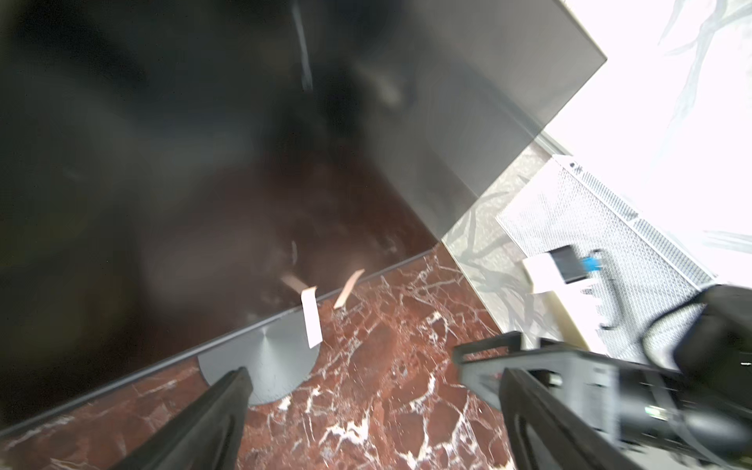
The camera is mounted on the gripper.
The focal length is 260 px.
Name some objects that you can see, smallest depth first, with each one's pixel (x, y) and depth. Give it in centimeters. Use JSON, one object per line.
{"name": "black flat screen television", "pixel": [164, 165], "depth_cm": 11.3}
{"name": "white paper strip", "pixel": [311, 318], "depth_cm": 33.0}

